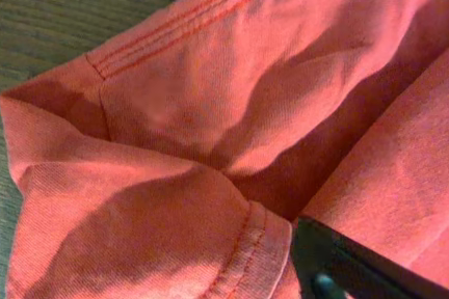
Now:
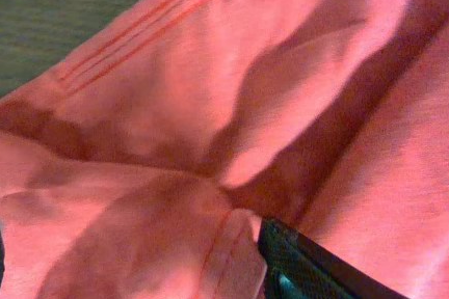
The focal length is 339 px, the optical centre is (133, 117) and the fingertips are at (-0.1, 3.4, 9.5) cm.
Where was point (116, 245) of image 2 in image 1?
[130, 223]
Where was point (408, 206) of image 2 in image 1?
[394, 210]
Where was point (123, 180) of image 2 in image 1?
[141, 163]
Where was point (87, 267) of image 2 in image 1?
[101, 241]
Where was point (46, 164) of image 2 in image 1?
[72, 141]
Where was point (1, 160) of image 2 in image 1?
[30, 133]
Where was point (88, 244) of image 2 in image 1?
[104, 220]
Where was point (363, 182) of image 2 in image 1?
[357, 185]
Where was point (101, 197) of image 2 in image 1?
[119, 177]
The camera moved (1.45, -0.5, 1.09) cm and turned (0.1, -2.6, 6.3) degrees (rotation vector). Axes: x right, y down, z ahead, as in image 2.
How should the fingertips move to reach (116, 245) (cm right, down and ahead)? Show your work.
Match in image 1: (130, 223)
Lens distortion: small
Without the rotation = (130, 223) rotated by (-0.1, 2.6, -6.3) degrees = (157, 223)
Disparity in x = 157 - 116 = 41 px
Pixels from centre = 157 - 133 = 24 px
Depth = (focal length · move right - pixels from centre · move ahead) / disparity = (339 · 1.45 - 24 · 1.09) / 41 = (491.55 - 26.16) / 41 = 465.39 / 41 = 11.4 cm
Right of the camera = (x - centre x) · depth / focal length = (116 - 133) · 11.4 / 339 = -0.6 cm
Down from the camera = (y - centre y) · depth / focal length = (245 - 117) · 11.4 / 339 = 4.3 cm
Offset = (right, down, depth) - fingertips = (-0.6, 4.3, 11.4) - (-0.1, 3.4, 9.5) = (-0.5, 0.9, 1.9) cm
Would closing now pinch that exact spot? maybe
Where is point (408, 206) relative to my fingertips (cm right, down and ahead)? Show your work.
Match in image 1: (394, 210)
Lens distortion: small
Without the rotation = (394, 210) rotated by (-0.1, 2.6, -6.3) degrees = (429, 183)
Disparity in y = 183 - 206 = -23 px
Pixels from centre = 183 - 117 = 66 px
Depth = (focal length · move down - pixels from centre · move ahead) / disparity = (339 · (-0.5) - 66 · 1.09) / (-23) = (-169.5 - 71.94) / (-23) = -241.44 / (-23) = 10.5 cm
Right of the camera ≈ 8.7 cm
Down from the camera ≈ 2.8 cm
Offset = (right, down, depth) - fingertips = (8.7, 2.8, 10.5) - (-0.1, 3.4, 9.5) = (8.8, -0.6, 1.0) cm
Would closing now pinch that exact spot? no
